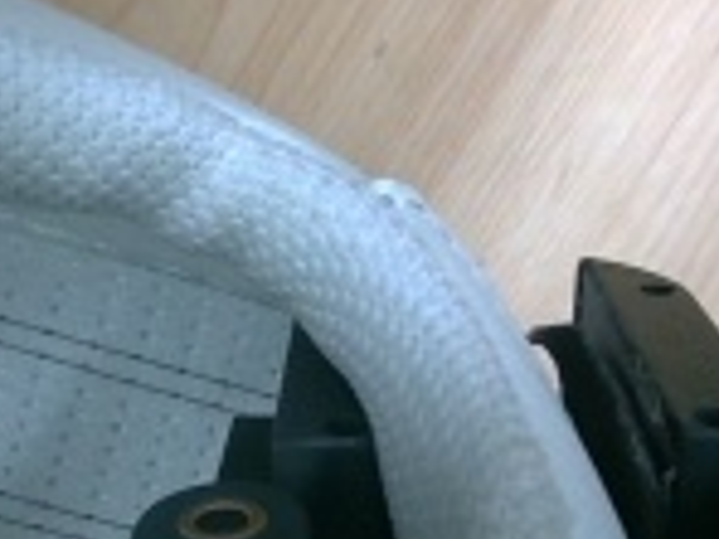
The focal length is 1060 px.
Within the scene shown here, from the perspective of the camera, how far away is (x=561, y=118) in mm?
155

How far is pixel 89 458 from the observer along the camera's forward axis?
0.144 metres

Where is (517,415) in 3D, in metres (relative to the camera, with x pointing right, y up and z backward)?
(0.013, -0.012, -0.083)

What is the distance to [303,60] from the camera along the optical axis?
150mm

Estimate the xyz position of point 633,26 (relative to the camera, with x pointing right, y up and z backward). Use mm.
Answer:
(40, 35, -157)

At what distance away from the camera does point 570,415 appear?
0.333ft

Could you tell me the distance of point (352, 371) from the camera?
90mm

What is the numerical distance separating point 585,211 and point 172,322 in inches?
2.43

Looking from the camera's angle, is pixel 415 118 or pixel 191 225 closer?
pixel 191 225

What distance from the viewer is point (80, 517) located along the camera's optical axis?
0.472ft

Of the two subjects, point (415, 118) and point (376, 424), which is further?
point (415, 118)

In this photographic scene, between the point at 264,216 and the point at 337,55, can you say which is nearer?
the point at 264,216

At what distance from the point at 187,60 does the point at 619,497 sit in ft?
0.292

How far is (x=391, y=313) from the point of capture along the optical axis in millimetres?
89

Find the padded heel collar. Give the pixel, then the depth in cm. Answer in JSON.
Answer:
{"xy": [352, 211], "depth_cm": 9.5}

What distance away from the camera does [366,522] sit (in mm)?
83

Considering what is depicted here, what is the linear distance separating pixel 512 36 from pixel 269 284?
7.3cm
